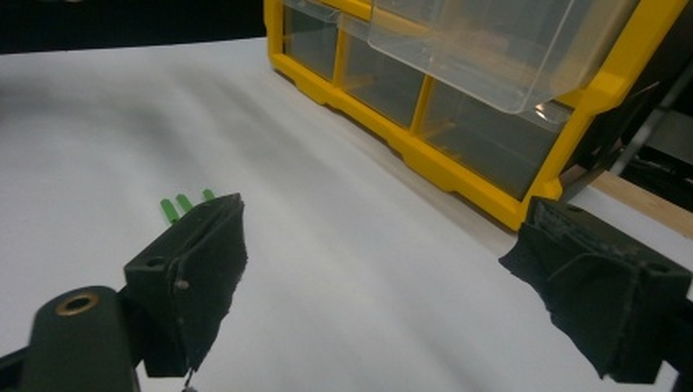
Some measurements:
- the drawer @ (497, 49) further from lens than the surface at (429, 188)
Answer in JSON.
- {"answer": false}
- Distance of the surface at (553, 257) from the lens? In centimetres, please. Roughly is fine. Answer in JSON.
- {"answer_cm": 8}
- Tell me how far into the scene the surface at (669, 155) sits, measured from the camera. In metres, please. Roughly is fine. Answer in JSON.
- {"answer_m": 1.30}
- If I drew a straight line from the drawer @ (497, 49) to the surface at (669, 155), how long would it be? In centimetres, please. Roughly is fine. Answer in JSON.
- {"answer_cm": 159}
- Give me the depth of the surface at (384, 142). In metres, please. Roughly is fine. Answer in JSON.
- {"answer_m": 0.37}
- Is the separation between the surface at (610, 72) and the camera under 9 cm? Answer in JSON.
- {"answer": false}
